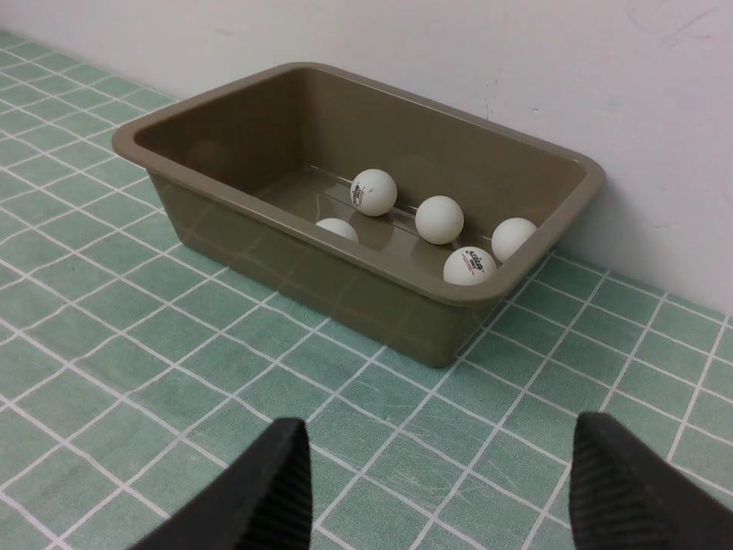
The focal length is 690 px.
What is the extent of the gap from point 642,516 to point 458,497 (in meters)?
0.31

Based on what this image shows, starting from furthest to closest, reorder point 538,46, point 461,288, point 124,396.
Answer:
1. point 538,46
2. point 124,396
3. point 461,288

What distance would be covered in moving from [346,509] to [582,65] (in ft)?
1.14

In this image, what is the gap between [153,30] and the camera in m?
0.76

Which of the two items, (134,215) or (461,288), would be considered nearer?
(461,288)

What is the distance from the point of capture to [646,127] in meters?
0.49

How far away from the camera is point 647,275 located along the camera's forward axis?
0.55 meters

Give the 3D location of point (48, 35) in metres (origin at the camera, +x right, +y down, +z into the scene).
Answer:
(-0.382, -0.289, 0.878)

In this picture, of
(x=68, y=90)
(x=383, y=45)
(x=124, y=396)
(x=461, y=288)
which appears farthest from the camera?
(x=68, y=90)

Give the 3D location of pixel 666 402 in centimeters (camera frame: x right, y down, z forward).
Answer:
(19.9, 8.5, 44.6)

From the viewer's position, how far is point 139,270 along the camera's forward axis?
0.54 meters

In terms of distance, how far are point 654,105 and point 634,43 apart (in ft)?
0.15

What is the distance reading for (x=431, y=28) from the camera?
555 mm

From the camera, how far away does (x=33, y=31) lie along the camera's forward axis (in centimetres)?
89.2

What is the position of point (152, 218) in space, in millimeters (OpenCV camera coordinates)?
(-180, -47, 603)

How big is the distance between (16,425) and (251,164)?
0.29 m

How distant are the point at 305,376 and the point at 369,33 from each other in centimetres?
30.8

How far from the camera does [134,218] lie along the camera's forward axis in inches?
23.71

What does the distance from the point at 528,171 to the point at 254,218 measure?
22.4 centimetres

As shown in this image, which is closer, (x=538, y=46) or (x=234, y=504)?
(x=234, y=504)

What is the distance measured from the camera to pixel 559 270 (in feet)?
1.85

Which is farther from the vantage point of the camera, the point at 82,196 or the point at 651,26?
the point at 82,196

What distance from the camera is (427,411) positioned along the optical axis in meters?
0.43
